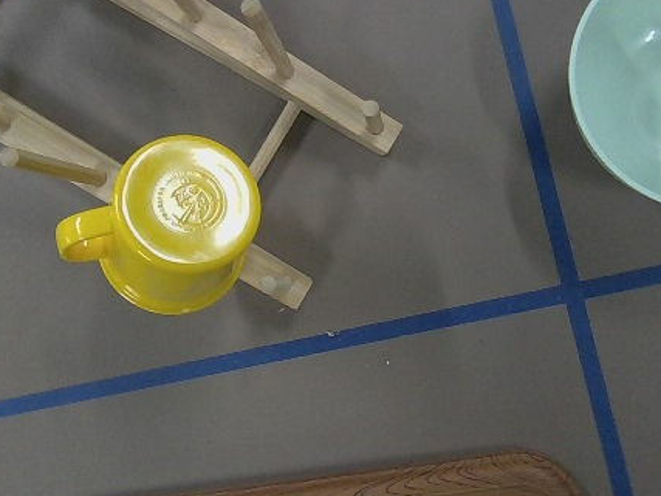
I want to know how far the point at (x=550, y=254) is from the point at (x=554, y=382).
[A] 7.0 centimetres
[B] 15.4 centimetres
[C] 33.8 centimetres
[D] 3.2 centimetres
[A]
What distance separates the point at (x=36, y=485) from the camera?
[A] 43.9 centimetres
[B] 81.7 centimetres
[A]
Quick check: how far is the point at (x=554, y=459) from the point at (x=500, y=369)?
[A] 2.6 centimetres
[B] 1.3 centimetres
[C] 5.5 centimetres
[D] 11.5 centimetres
[C]
Is the camera closer to the point at (x=584, y=45) than to the point at (x=116, y=34)?
[A] No
[B] Yes
[B]
Report the depth value at the point at (x=554, y=382).
[A] 67.2 centimetres
[B] 40.2 centimetres
[B]
Quick one: depth of the point at (x=500, y=369)?
[A] 88.9 centimetres
[B] 194.7 centimetres
[C] 40.6 centimetres
[D] 426.6 centimetres
[C]
What is the depth value of the point at (x=550, y=254)?
[A] 69.8 centimetres
[B] 40.4 centimetres
[B]
what depth is the point at (x=554, y=459) at
[A] 40.0 centimetres
[B] 76.6 centimetres
[A]
